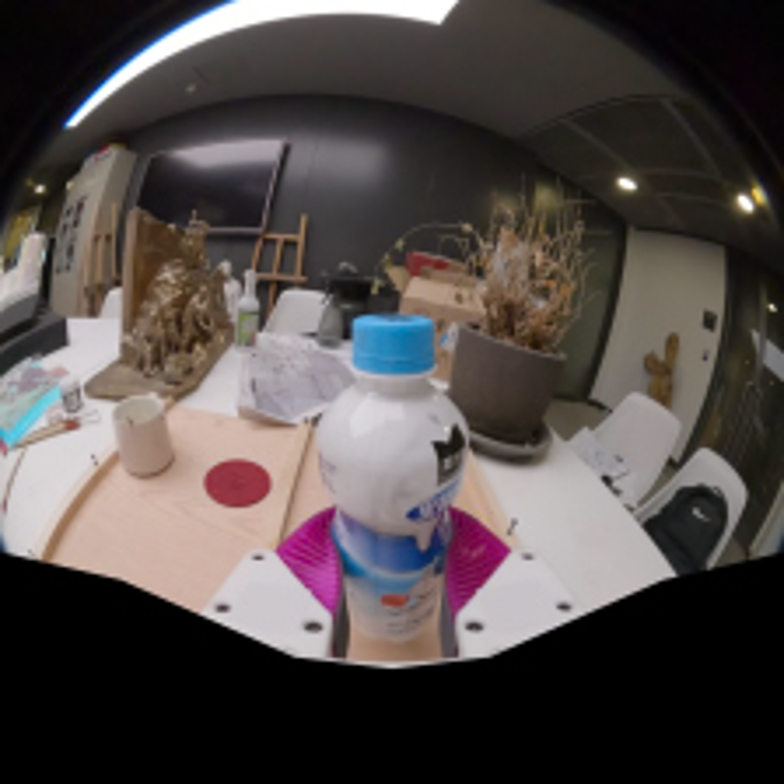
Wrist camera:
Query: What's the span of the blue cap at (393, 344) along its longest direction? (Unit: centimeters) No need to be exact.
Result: 2
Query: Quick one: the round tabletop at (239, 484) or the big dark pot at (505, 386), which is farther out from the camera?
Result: big dark pot
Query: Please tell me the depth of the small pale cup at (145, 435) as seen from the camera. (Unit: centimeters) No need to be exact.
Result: 27
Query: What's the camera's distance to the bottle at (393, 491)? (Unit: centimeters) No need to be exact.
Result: 9
